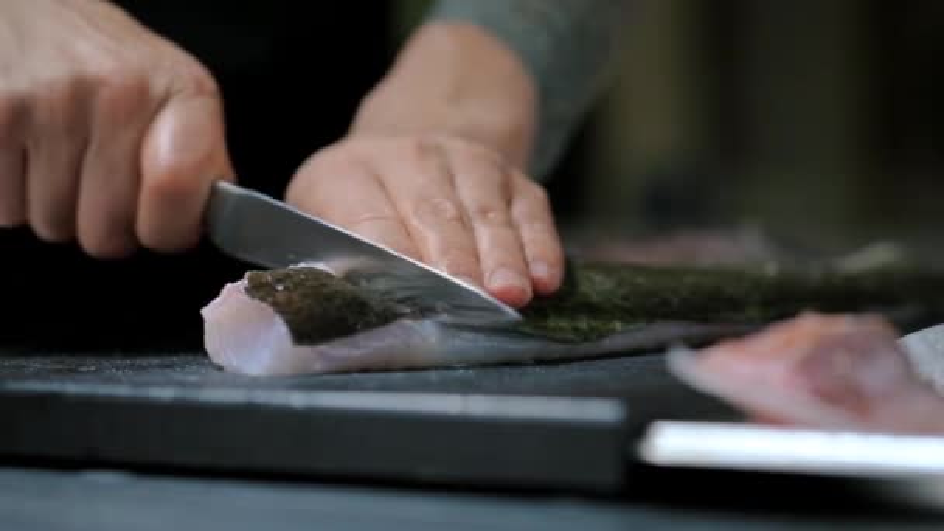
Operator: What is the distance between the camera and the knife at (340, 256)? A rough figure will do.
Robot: About 0.80 meters.
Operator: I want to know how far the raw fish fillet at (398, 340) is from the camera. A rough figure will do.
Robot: About 0.75 meters.
